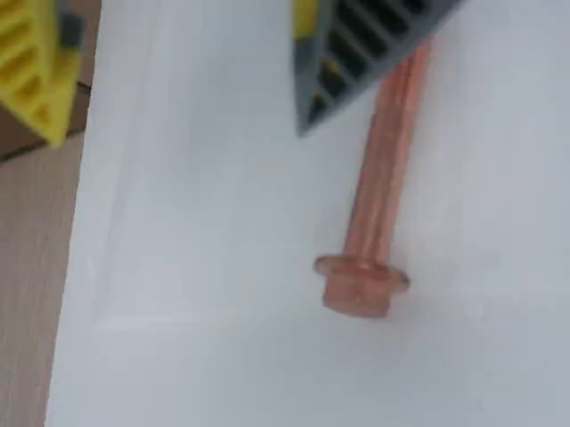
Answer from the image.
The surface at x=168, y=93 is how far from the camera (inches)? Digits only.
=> 7.5
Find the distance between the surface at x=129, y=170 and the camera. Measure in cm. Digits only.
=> 17.9
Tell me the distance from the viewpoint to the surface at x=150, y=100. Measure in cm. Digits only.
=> 18.5
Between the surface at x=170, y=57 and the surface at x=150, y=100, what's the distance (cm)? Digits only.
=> 2.3
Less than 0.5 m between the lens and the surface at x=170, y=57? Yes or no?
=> yes
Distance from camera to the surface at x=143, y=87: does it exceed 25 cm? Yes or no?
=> no
